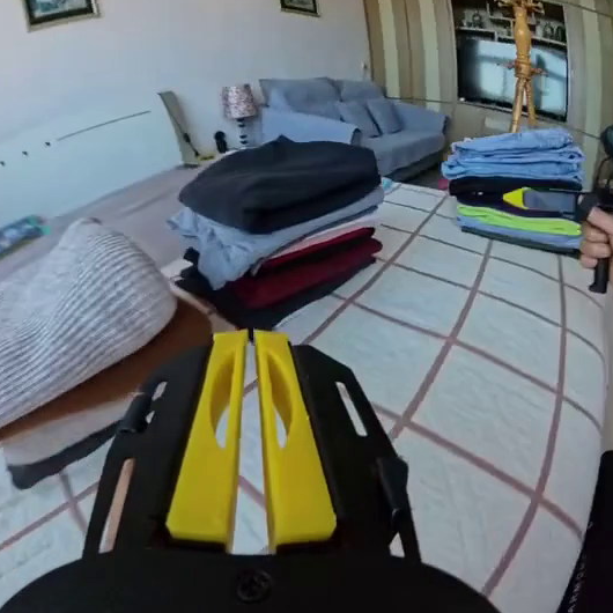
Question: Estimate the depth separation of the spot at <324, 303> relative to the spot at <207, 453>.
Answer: By about 65.3 cm.

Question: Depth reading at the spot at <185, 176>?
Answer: It's about 196.8 cm away.

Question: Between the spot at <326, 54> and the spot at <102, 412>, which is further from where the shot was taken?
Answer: I think the spot at <326, 54>.

